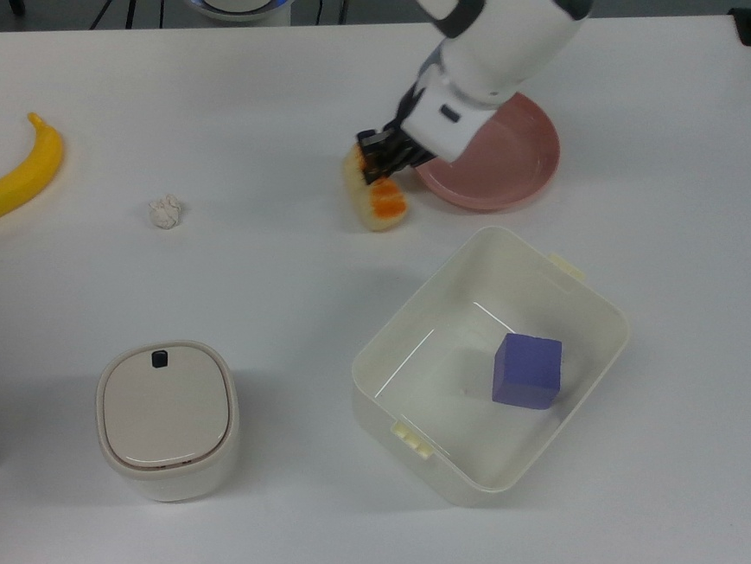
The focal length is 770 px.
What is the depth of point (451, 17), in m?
0.693
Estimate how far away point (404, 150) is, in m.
0.860
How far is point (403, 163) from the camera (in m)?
0.911
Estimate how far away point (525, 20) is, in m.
0.651
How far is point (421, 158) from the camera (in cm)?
91.6
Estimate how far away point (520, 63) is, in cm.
68.8
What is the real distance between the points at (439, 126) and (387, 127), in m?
0.118
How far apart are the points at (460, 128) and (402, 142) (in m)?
0.119
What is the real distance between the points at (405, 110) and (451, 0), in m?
0.149
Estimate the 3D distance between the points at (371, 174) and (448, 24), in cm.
25.5
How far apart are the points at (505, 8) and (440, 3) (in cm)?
6.2
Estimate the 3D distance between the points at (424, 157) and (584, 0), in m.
0.291
